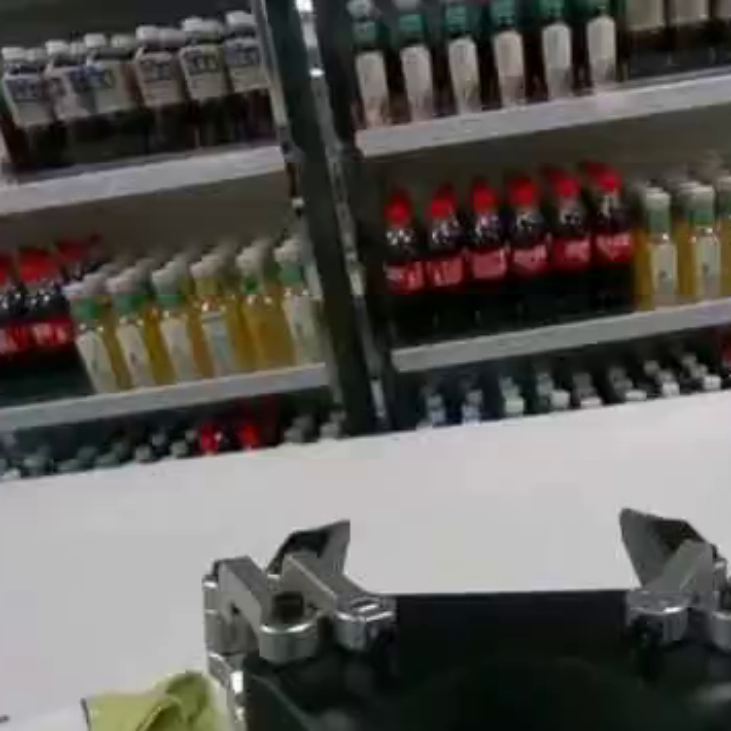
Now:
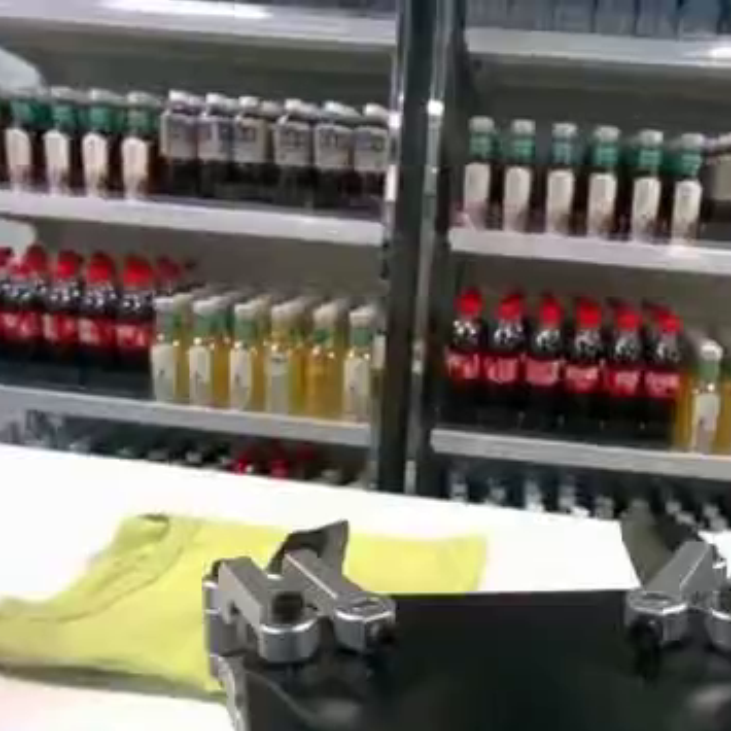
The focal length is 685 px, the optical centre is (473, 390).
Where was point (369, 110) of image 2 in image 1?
[232, 19]
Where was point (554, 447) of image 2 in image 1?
[519, 338]
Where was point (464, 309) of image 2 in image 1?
[393, 218]
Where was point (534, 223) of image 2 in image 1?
[444, 105]
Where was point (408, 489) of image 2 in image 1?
[381, 417]
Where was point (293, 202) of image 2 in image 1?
[180, 145]
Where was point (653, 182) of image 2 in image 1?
[561, 28]
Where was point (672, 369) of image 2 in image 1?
[622, 228]
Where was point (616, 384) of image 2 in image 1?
[568, 256]
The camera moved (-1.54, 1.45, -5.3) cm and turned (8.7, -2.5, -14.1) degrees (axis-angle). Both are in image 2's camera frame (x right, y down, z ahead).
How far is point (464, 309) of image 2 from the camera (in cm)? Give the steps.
Same point in image 1: (393, 218)
Lens distortion: small
With the camera's turn undone = (393, 218) rotated by (-8.7, 2.5, 14.1) degrees = (455, 315)
Parallax in x = 455 − 464 = -9 px, too small to triangulate
Estimated depth ≈ 121.2 cm
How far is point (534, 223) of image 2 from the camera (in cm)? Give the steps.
Same point in image 1: (444, 105)
Lens distortion: small
With the camera's turn undone = (444, 105) rotated by (-8.7, 2.5, 14.1) degrees = (529, 224)
Parallax in x = 529 − 534 = -5 px, too small to triangulate
Estimated depth ≈ 122.9 cm
